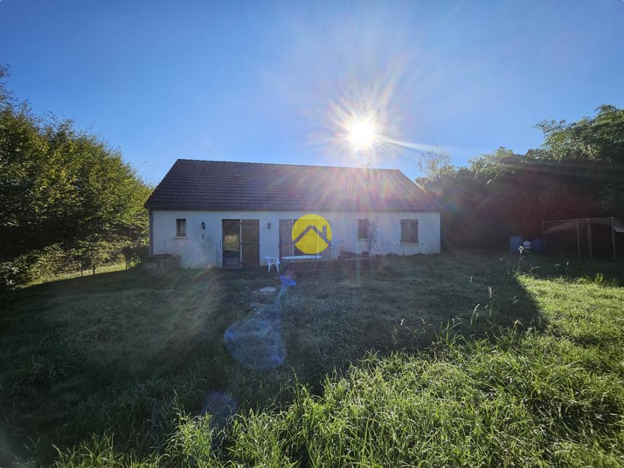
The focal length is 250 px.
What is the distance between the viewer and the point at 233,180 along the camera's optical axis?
44.2 ft

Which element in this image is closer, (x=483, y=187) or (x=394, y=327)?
(x=394, y=327)

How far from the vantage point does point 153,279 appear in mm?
8641

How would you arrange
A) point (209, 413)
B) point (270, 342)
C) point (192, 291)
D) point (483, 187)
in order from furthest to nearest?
point (483, 187)
point (192, 291)
point (270, 342)
point (209, 413)

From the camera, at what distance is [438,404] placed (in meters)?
2.34

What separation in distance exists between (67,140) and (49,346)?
463 inches

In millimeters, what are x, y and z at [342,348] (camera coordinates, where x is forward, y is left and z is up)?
(3492, -419, -1596)

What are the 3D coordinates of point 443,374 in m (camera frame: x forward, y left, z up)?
(2.81, -1.47, -1.57)

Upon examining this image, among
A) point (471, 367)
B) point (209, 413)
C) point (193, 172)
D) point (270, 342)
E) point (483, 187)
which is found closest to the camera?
point (209, 413)

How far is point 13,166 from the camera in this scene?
22.9ft

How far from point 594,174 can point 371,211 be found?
10.3 m

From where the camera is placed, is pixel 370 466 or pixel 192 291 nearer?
pixel 370 466

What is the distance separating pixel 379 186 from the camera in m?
15.6

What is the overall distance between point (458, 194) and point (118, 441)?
1923 centimetres

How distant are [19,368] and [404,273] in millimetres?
9102

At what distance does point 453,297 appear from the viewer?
561 centimetres

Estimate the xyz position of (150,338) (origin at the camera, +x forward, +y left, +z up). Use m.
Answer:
(4.02, 2.58, -1.68)

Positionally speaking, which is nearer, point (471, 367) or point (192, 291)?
point (471, 367)

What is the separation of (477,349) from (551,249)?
15023 millimetres

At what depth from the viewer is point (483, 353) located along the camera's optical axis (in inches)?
124

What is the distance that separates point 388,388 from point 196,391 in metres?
2.05

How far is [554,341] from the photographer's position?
3.34m

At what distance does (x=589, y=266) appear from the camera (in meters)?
8.96
